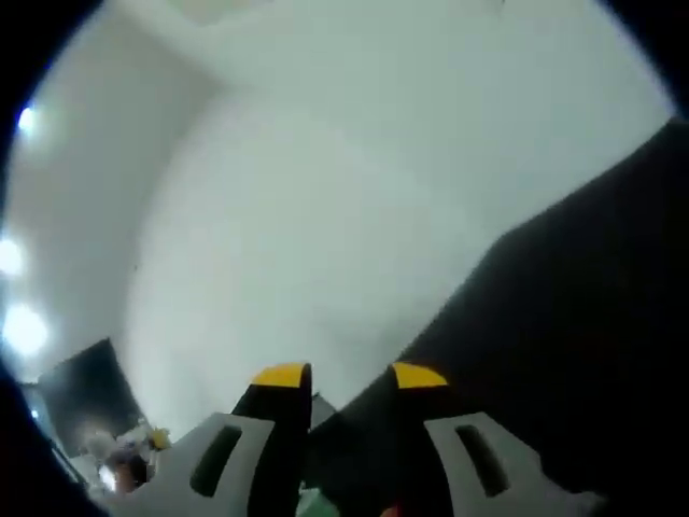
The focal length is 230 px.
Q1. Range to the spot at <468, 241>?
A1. 53.7 cm.

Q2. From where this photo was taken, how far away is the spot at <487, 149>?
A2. 32.1 cm.

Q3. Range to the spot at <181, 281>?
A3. 86.1 cm.

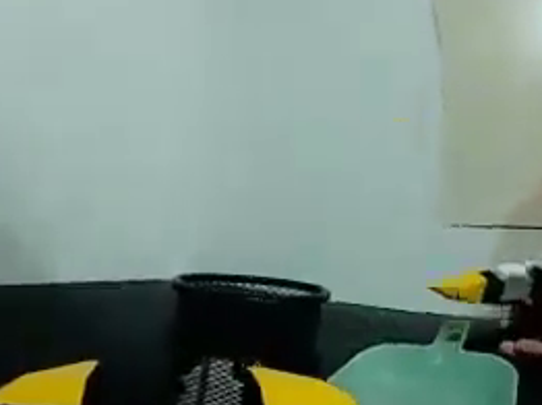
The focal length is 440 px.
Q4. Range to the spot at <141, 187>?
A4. 81.0 cm.

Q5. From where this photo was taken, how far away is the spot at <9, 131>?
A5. 55.9 cm.

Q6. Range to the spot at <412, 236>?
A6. 73.2 cm.

